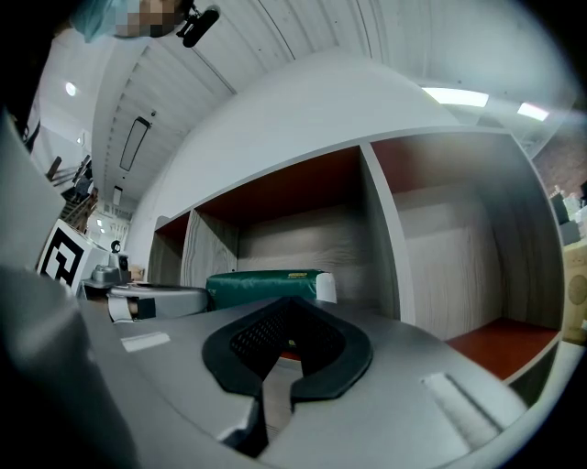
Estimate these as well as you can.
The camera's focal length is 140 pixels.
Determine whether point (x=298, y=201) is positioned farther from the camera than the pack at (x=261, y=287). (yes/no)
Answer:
yes
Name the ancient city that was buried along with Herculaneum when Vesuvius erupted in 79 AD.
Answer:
Pompeii was buried in that eruption.
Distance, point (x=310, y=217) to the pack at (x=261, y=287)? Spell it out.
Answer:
seven inches
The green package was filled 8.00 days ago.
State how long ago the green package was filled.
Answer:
8.00 days ago
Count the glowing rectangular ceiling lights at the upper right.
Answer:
Two lights
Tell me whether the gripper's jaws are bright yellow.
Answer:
No, the gripper's jaws are black.
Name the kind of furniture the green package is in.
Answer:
It is in an open shelf unit with compartments.
